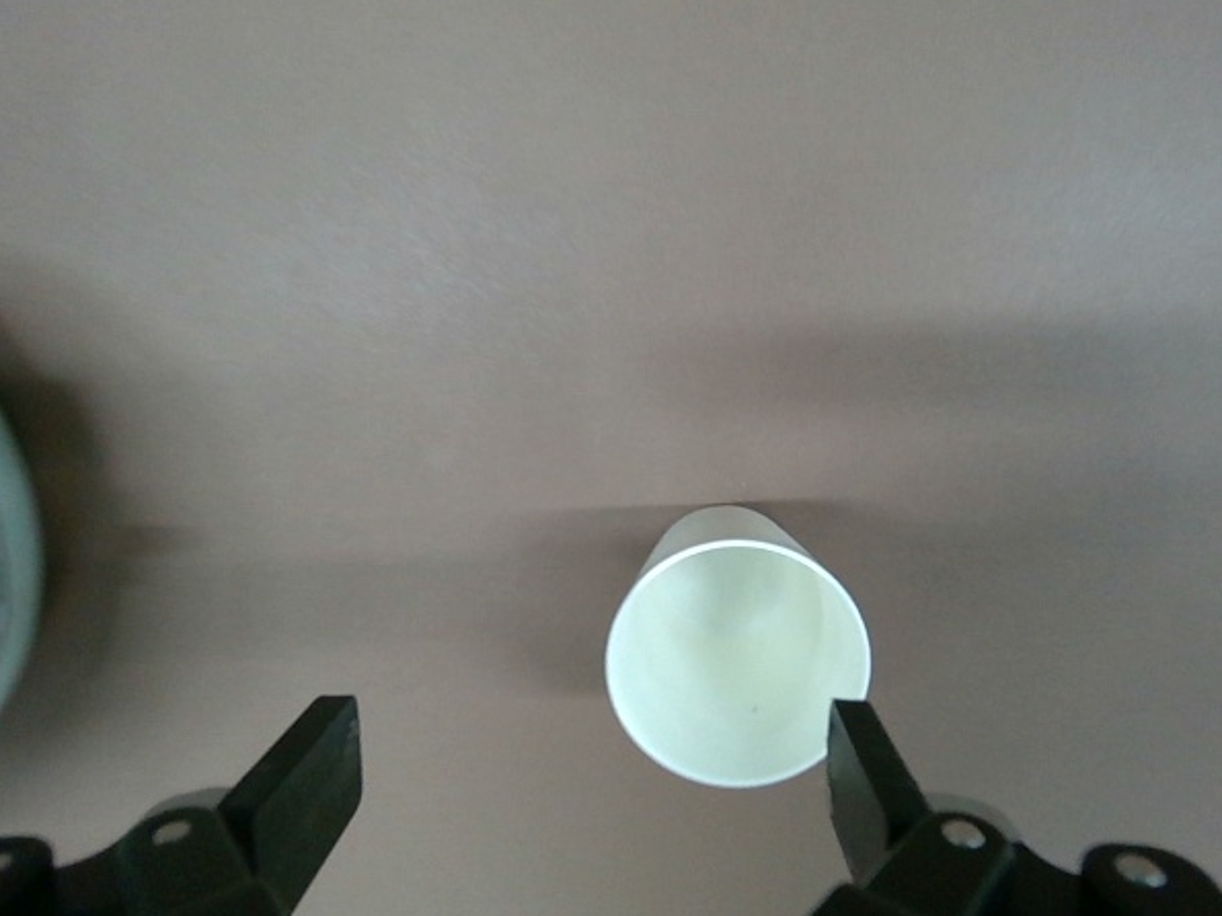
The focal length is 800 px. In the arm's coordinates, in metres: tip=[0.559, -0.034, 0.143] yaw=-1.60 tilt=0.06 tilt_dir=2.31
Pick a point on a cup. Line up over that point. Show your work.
Cup: pixel (736, 647)
Going straight down, the gripper lands at: (634, 550)
Error right in the picture ≈ 0.039 m
Error up in the picture ≈ -0.036 m
Picture right, in the arm's axes = (cos(yaw), sin(yaw)) = (cos(-1.60), sin(-1.60)) = (-0.029, -1.000)
Picture up, in the arm's axes = (-sin(yaw), cos(yaw)) = (1.000, -0.029)
Move = error right * picture right + error up * picture up = 0.039 * (-0.029, -1.000) + (-0.036) * (1.000, -0.029) = (-0.037, -0.038) m
Target = tip + move = (0.559, -0.034) + (-0.037, -0.038) = (0.522, -0.072) m
Length of the move = sqrt((-0.037)^2 + (-0.038)^2) = 0.053 m
Already lined up (within 0.02 m)? 0.053 >= 0.02, so no
